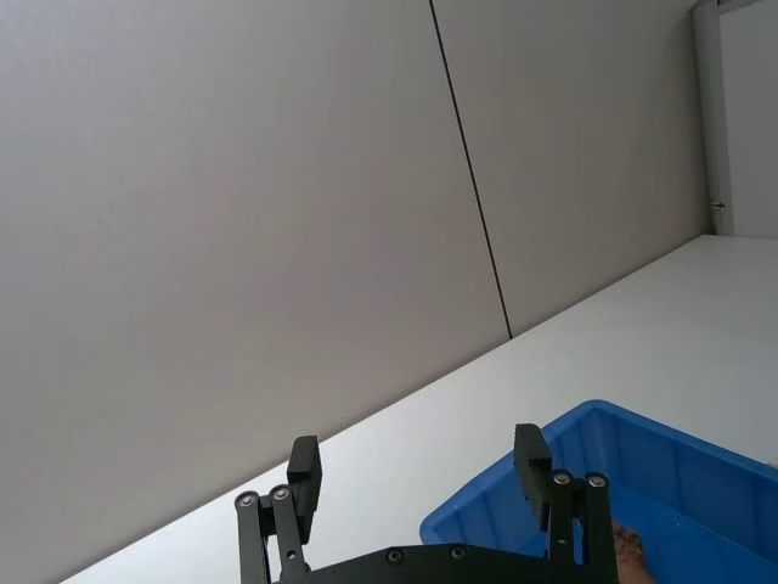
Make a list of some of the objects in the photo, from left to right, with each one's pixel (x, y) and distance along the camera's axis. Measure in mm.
brown object: [629, 548]; 293 mm
blue plastic bin: [703, 512]; 316 mm

